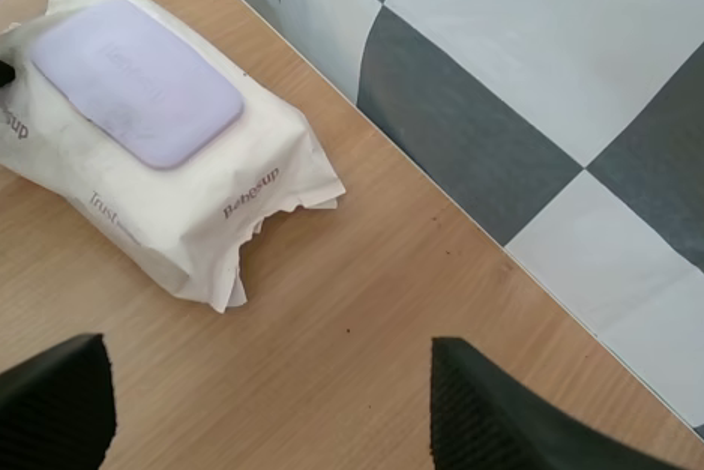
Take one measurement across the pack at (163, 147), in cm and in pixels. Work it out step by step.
Actual size: about 17.5 cm
Edges: (8, 29), (262, 223)
Apparent size = sqrt((262 - 8)^2 + (223 - 29)^2) = 320 px
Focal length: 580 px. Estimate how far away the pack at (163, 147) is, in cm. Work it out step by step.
Distance = focal length * actual size / apparent size = 580 * 17.5 / 320 = 31.7 cm
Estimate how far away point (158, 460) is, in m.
0.298
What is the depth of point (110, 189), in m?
0.292
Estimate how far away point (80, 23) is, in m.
0.318
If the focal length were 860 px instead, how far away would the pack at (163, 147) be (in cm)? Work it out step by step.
Distance = focal length * actual size / apparent size = 860 * 17.5 / 320 = 47.0 cm
